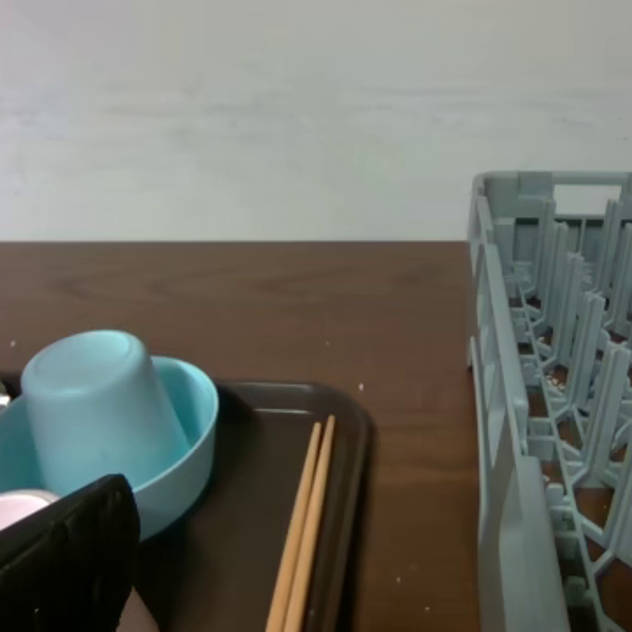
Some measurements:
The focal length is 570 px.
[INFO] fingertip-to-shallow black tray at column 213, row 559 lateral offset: 9.3 cm to the left
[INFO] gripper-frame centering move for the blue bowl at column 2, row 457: 20.3 cm to the left, 11.4 cm down
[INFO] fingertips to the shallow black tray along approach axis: 13.1 cm
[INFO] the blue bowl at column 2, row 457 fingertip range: 28.0 cm
